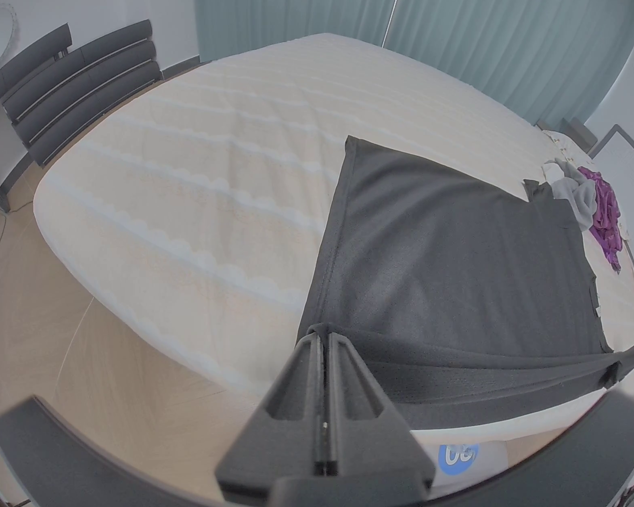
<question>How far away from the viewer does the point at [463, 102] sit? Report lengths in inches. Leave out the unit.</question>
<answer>20.5</answer>
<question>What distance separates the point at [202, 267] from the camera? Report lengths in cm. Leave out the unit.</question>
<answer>16.9</answer>
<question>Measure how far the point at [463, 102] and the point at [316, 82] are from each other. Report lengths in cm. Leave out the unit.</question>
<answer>56.1</answer>
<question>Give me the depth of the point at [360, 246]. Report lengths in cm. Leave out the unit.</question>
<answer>19.6</answer>
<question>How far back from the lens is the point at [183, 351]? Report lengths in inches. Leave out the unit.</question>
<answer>5.9</answer>
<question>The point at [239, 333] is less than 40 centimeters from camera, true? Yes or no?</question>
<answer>Yes</answer>
